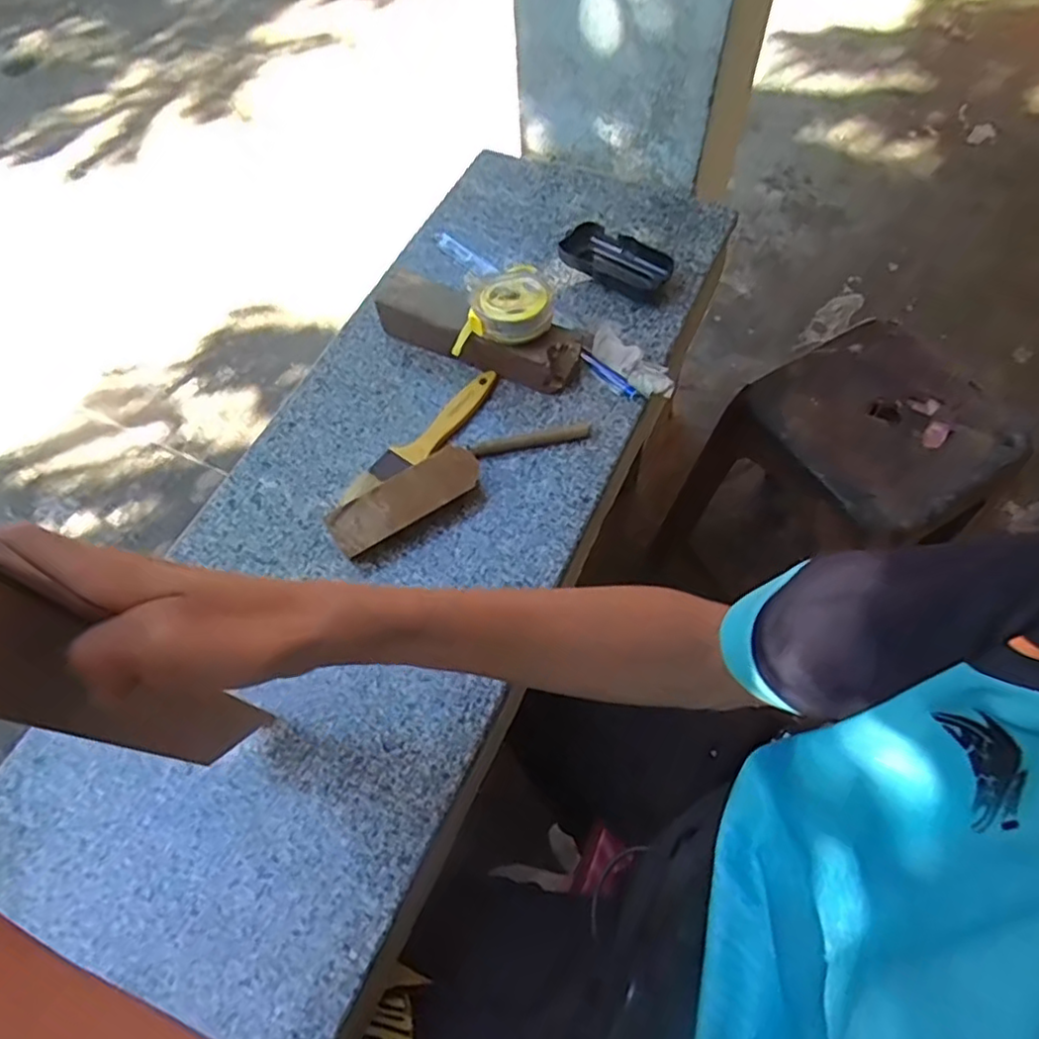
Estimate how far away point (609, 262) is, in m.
0.632
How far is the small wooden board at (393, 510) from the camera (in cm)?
50.5
